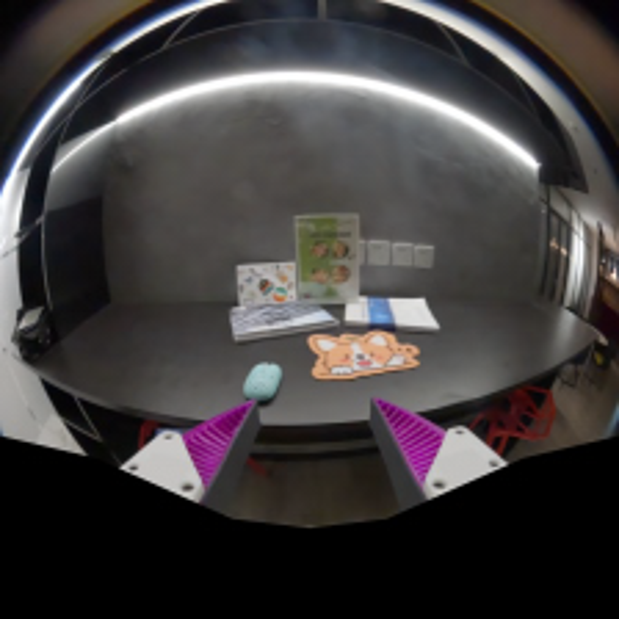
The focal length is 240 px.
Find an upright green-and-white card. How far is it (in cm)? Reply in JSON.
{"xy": [327, 258], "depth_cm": 80.9}
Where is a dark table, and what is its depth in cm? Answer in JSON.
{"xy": [167, 355], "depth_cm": 52.9}
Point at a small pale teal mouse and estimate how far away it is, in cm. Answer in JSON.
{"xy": [263, 382], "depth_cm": 42.0}
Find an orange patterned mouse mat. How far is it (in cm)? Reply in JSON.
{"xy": [360, 352], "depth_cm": 57.5}
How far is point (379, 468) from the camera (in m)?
1.13
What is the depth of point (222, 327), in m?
0.70
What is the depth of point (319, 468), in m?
1.16
